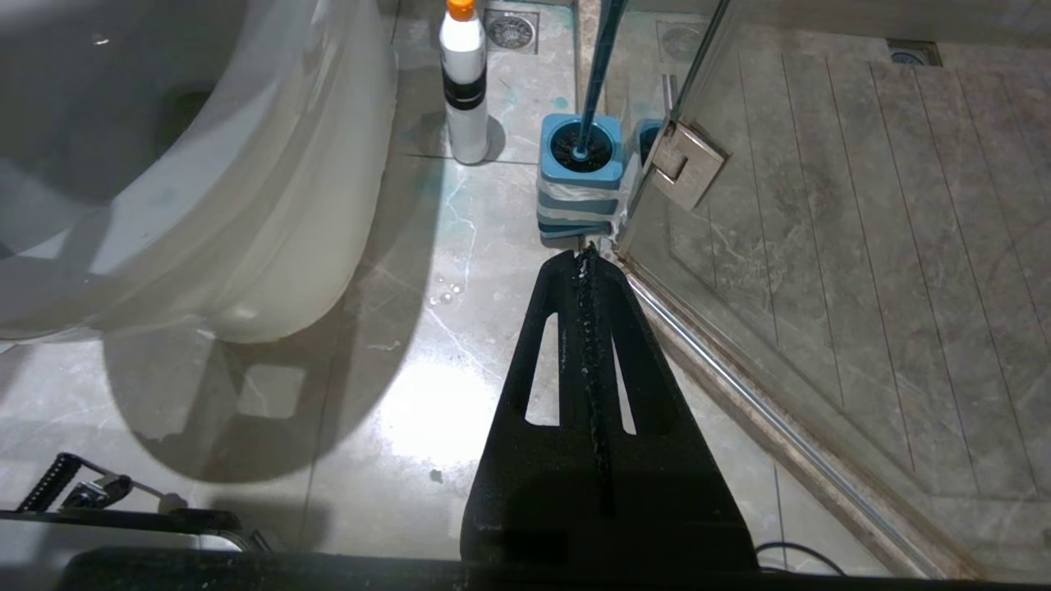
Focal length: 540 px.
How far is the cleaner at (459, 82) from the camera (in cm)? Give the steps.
Actual size ≈ 5.6 cm
Opposite edges: (442, 83), (486, 81)
Size in pixels = √((486 − 442)² + (83 − 81)²) = 44 px
Depth = focal length × actual size ÷ size in pixels = 540 × 5.6 ÷ 44 = 68.7 cm
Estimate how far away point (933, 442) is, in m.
0.537
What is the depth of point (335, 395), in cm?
69.1
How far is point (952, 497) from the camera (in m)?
0.572
